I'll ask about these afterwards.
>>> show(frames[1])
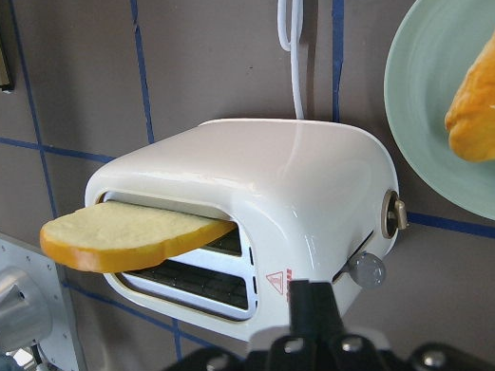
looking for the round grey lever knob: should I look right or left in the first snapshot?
right
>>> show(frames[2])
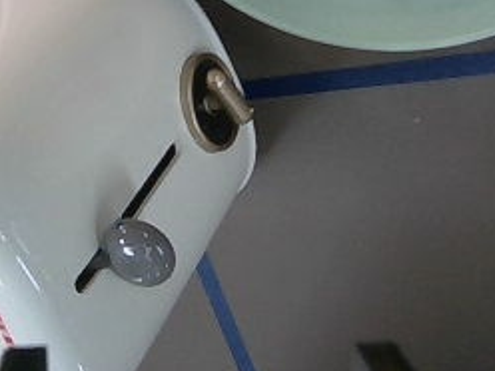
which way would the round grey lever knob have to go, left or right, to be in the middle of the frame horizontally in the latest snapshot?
right
